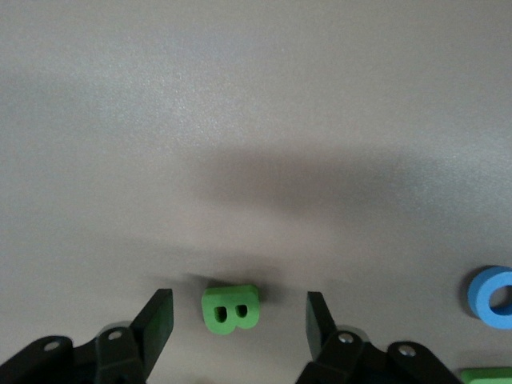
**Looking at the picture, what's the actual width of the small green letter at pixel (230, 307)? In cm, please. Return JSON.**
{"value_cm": 3.1}

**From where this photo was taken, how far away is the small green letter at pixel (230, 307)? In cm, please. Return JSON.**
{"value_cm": 16.9}

